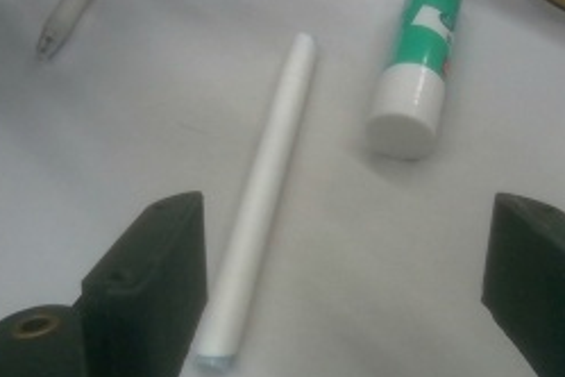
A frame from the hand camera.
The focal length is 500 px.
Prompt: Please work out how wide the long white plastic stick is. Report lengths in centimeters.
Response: 1.3 cm.

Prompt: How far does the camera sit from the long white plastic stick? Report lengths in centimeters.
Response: 18.0 cm.

